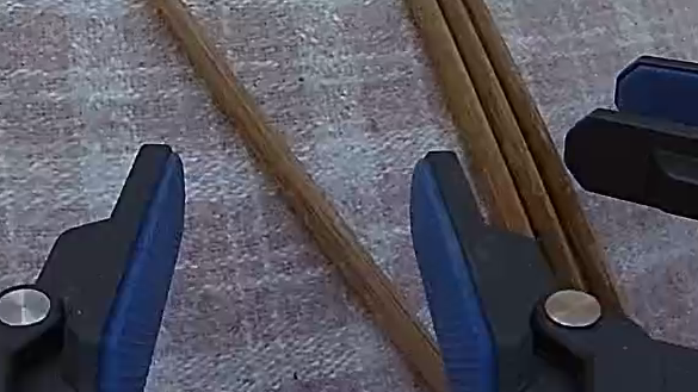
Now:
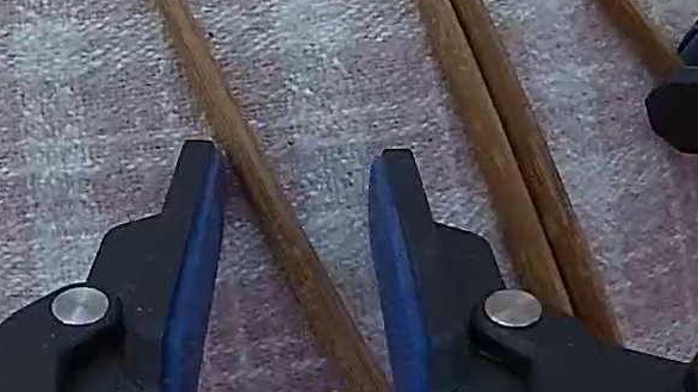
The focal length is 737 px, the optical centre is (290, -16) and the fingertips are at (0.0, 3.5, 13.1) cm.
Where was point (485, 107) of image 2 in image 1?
[455, 62]
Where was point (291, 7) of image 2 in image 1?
out of view
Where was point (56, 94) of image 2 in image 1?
[101, 31]
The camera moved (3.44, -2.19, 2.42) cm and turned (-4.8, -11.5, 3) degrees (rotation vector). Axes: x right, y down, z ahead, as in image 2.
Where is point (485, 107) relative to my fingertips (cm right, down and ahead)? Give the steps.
Match in image 1: (455, 62)
Lens distortion: small
With the camera's turn undone = (455, 62) rotated by (4.8, 11.5, -3) degrees = (621, -10)
Disparity in x = 621 - 485 = 136 px
Pixels from centre = 621 - 290 = 331 px
Depth = (focal length × move right - pixels from centre × move ahead) / disparity = (737 × 3.44 - 331 × 2.42) / 136 = (2535.28 - 801.02) / 136 = 1734.26 / 136 = 12.8 cm
Right of the camera = (x - centre x) × depth / focal length = (485 - 290) × 12.8 / 737 = 3.4 cm
Down from the camera = (y - centre y) × depth / focal length = (107 - (-16)) × 12.8 / 737 = 2.1 cm
From the fingertips = (right, down, depth) - fingertips = (3.4, 2.1, 12.8) - (0.0, 3.5, 13.1) = (3.4, -1.4, -0.3) cm
If I closed now, would that point be between the fingertips? maybe
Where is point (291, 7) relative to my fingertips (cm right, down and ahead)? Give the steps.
Match in image 1: out of view, so can't triangulate
Depth by eye ≈ 13.9 cm
Right of the camera = (x - centre x) × depth / focal length = (291 - 290) × 13.9 / 737 = 0.0 cm
Down from the camera = (y - centre y) × depth / focal length = (7 - (-16)) × 13.9 / 737 = 0.4 cm
From the fingertips = (right, down, depth) - fingertips = (0.0, 0.4, 13.9) - (0.0, 3.5, 13.1) = (0.0, -3.1, 0.8) cm
If I closed now, would that point be between the fingertips? no
